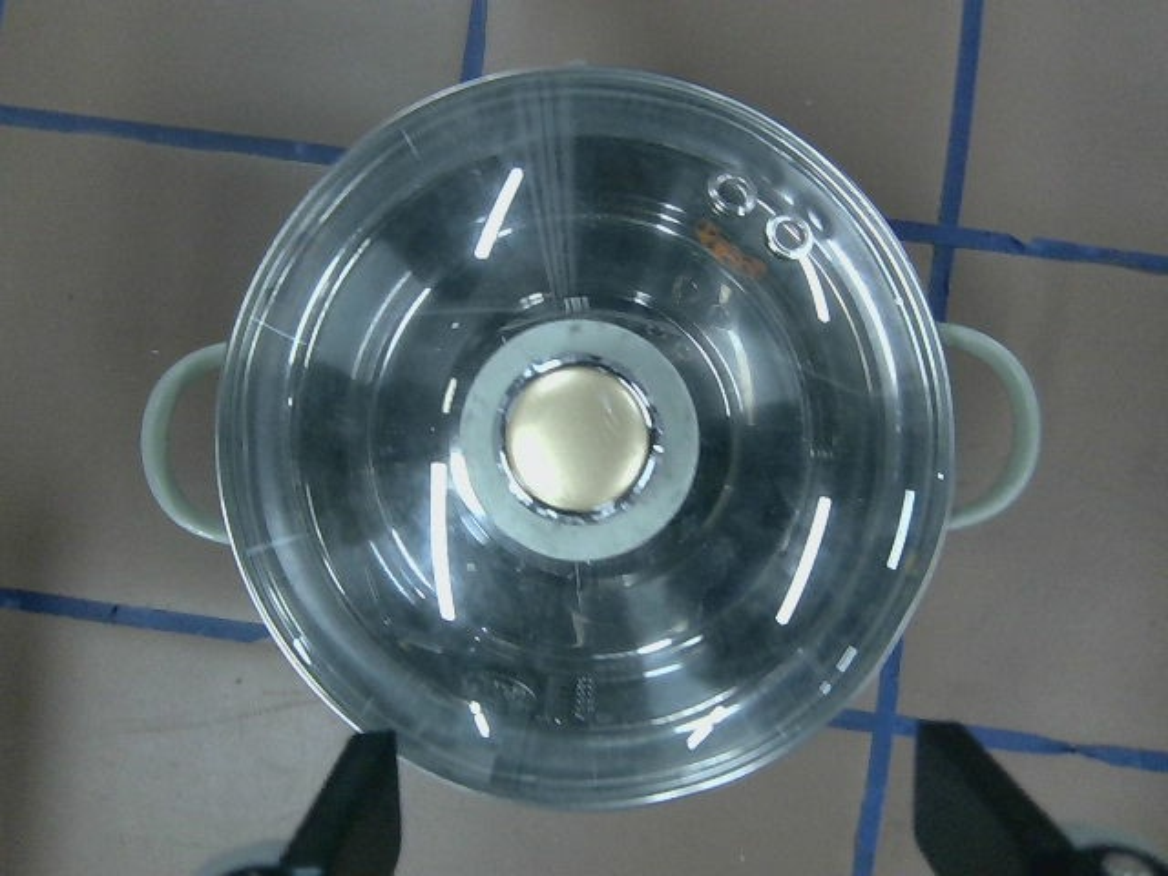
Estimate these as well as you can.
<question>Could a parallel gripper set to 10 centimetres close around the lid located at (586, 442)? Reply YES or NO.</question>
<answer>NO</answer>
<question>So how far away from us is the lid located at (586, 442) in this picture? No need to be exact.</question>
<answer>22 centimetres</answer>
